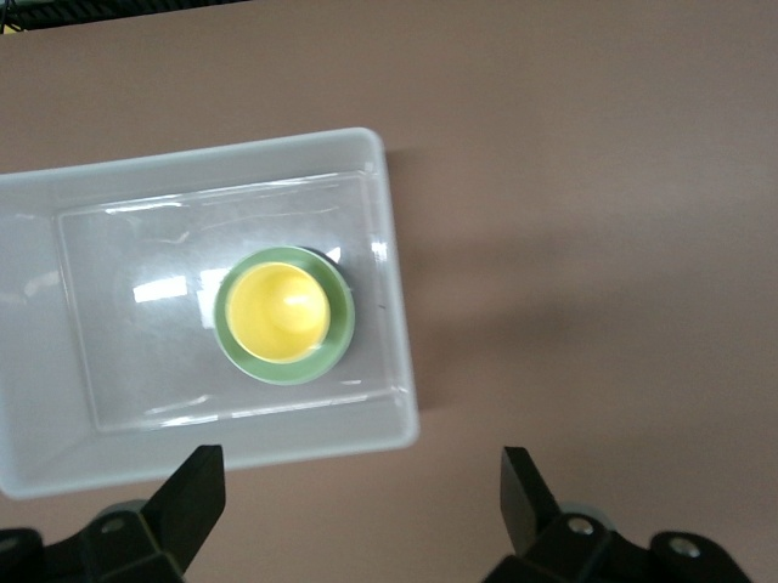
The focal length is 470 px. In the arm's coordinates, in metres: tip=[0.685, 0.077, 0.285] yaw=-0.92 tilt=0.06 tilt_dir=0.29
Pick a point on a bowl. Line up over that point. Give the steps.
Bowl: pixel (342, 344)
Where the gripper would land: (376, 352)
Error right in the picture ~ -0.027 m
Error up in the picture ~ 0.016 m
Picture right, in the arm's axes = (cos(yaw), sin(yaw)) = (cos(-0.92), sin(-0.92)) = (0.606, -0.796)
Picture up, in the arm's axes = (-sin(yaw), cos(yaw)) = (0.796, 0.606)
Move = error right * picture right + error up * picture up = -0.027 * (0.606, -0.796) + 0.016 * (0.796, 0.606) = (-0.004, 0.031) m
Target = tip + move = (0.685, 0.077) + (-0.004, 0.031) = (0.681, 0.108) m
Length of the move = sqrt((-0.004)**2 + 0.031**2) = 0.031 m
Lined up before moving (within 0.02 m)? 0.031 >= 0.02, so no
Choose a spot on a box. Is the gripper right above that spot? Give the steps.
Box: pixel (182, 165)
Where the gripper would land: (376, 352)
Error right in the picture ~ -0.145 m
Error up in the picture ~ 0.159 m
Picture right, in the arm's axes = (cos(yaw), sin(yaw)) = (cos(-0.92), sin(-0.92)) = (0.606, -0.796)
Picture up, in the arm's axes = (-sin(yaw), cos(yaw)) = (0.796, 0.606)
Move = error right * picture right + error up * picture up = -0.145 * (0.606, -0.796) + 0.159 * (0.796, 0.606) = (0.039, 0.212) m
Target = tip + move = (0.685, 0.077) + (0.039, 0.212) = (0.724, 0.289) m
Length of the move = sqrt(0.039**2 + 0.212**2) = 0.216 m
Lined up (within 0.02 m)? 0.216 >= 0.02, so no
